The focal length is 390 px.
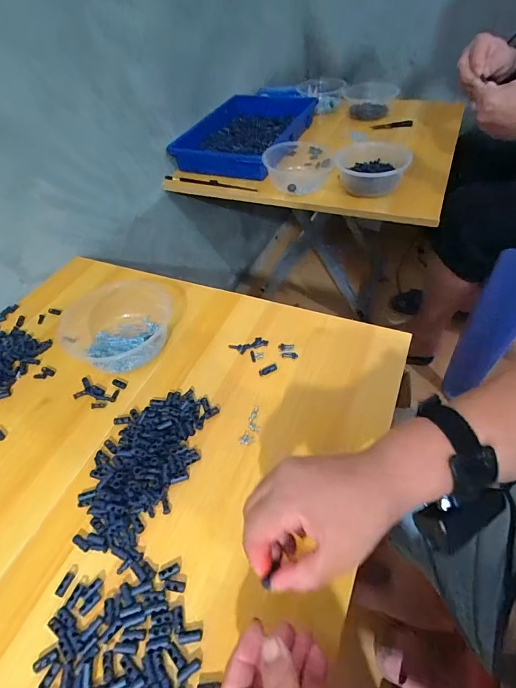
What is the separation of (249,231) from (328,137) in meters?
0.446

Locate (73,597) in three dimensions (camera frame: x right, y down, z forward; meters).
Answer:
(-0.156, 0.213, 0.343)

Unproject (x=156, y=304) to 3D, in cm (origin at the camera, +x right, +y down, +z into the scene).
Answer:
(-14.2, -5.7, 54.3)

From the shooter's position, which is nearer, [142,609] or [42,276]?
[142,609]

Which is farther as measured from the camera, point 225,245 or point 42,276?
point 225,245

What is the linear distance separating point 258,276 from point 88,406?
2.847 ft

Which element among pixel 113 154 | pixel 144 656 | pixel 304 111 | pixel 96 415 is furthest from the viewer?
pixel 304 111

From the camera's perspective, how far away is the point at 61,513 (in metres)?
0.390

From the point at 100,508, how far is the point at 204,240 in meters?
0.770

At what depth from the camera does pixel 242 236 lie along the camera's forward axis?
3.889 ft

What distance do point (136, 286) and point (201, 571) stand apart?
0.355m

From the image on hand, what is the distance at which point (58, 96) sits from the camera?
0.567m

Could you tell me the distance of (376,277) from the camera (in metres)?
1.099

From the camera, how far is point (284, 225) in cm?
124.7

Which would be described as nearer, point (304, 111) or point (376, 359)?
point (376, 359)

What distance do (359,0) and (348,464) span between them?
0.963 m

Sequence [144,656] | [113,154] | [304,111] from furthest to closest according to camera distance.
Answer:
[304,111] > [113,154] > [144,656]

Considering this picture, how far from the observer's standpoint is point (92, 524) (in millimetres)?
379

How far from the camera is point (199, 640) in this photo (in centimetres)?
32.0

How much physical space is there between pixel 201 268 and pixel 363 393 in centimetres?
63.2

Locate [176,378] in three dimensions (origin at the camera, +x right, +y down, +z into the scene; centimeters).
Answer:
(-10.1, 4.1, 48.5)

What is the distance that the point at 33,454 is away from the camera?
43.3 centimetres

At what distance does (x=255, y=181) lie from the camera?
29.72 inches
